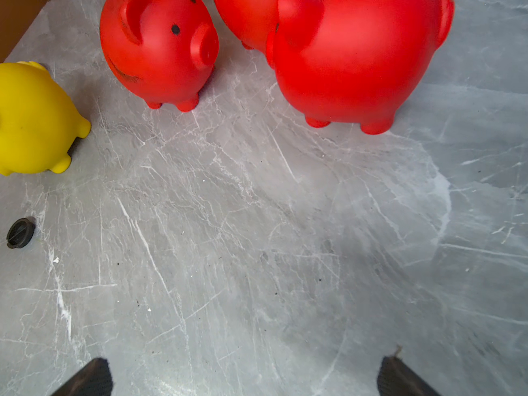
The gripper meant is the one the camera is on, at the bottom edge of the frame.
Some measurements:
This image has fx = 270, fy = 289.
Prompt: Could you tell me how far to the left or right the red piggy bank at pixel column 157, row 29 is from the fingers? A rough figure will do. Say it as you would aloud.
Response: Left by eight centimetres.

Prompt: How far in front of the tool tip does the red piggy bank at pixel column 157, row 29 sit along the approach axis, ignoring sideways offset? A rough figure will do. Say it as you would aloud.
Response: Twenty-two centimetres.

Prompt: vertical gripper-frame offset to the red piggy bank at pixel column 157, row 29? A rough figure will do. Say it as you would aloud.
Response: Up by twelve centimetres.

